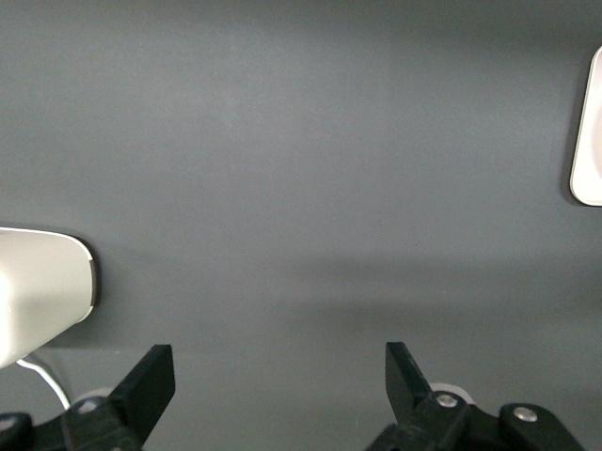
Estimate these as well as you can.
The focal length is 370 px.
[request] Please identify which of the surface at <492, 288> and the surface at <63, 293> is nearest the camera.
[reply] The surface at <63, 293>.
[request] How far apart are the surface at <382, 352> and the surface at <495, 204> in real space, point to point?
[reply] 0.273 m.
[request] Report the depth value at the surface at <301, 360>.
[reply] 0.557 m.
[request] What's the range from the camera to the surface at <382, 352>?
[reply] 0.554 m.
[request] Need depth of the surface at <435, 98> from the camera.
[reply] 0.489 m.
